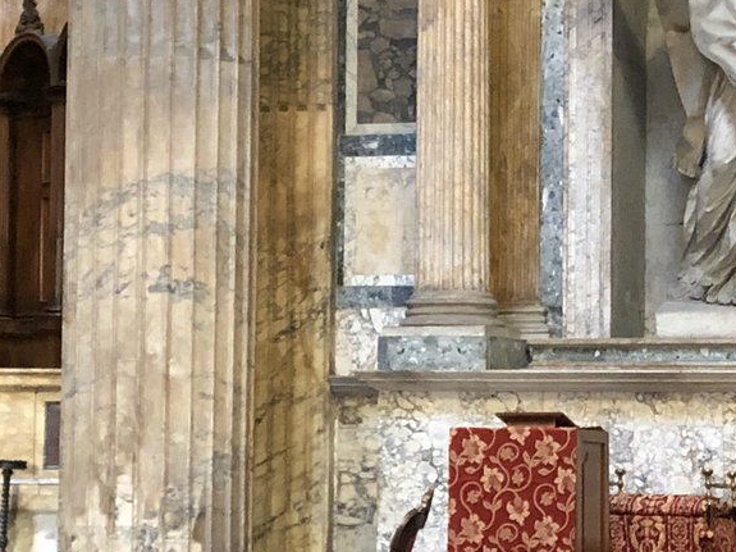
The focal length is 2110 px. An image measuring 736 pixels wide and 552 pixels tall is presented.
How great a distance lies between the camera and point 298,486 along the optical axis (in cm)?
1019

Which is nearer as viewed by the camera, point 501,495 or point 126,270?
point 501,495

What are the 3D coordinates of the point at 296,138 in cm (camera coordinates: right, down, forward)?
(-35, -67, 1034)

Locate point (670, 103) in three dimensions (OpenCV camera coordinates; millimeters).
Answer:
(1550, -887, 10822)

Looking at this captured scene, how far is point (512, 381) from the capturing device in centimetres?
939

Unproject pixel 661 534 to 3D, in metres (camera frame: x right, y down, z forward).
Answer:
(1.22, 1.07, 8.77)

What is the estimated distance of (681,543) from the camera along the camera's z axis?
8.74 metres

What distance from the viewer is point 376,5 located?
1038 centimetres

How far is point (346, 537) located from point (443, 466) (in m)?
1.00

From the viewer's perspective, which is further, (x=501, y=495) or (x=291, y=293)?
(x=291, y=293)

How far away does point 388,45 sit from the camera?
34.0ft

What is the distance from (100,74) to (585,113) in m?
2.41

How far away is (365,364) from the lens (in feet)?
33.5

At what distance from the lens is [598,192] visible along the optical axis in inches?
404

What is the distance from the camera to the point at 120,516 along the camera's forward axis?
9.33 meters

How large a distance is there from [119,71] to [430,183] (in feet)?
4.99

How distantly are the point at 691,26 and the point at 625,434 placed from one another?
215 centimetres

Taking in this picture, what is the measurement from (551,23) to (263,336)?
6.91 feet

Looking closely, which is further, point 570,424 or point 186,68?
point 186,68

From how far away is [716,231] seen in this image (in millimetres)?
10159

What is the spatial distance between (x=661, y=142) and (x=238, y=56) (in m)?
2.45
